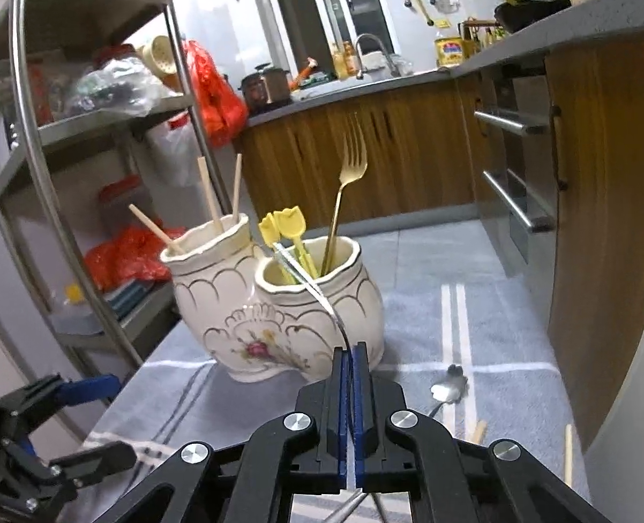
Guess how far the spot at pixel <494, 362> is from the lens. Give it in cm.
Close to 22 cm.
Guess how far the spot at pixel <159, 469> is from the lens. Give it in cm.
Close to 6 cm.
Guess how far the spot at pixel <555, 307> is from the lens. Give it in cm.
Close to 57 cm.
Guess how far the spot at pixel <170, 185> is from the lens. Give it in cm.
Close to 119 cm.
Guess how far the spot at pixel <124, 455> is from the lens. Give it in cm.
Close to 13 cm.
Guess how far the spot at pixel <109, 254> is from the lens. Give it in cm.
Close to 69 cm.
